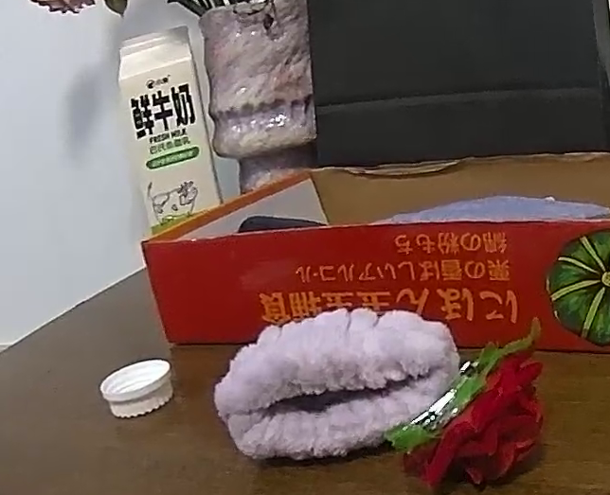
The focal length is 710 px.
Prompt: Find the depth of the red rose at [488, 423]. Use m.
Response: 0.219

Prompt: When you look at this photo, can you tell me which of the two, the surface at [134, 373] or the purple cloth at [336, 399], is positioned farther away from the camera that took it?
Response: surface at [134, 373]

Prompt: The surface at [401, 266] to the red rose at [488, 423], how far? Use m.
Response: 0.151

Prompt: i need the depth for the surface at [331, 470]
Use m.
Response: 0.271

Prompt: what is distance of the surface at [520, 102] to the camera
Use m.
Response: 0.531

Prompt: From where this photo was taken, how far away is the surface at [592, 116]? Use m.
Response: 0.501

Prompt: closest to cam between the surface at [401, 266] and the surface at [403, 77]?
Response: surface at [401, 266]

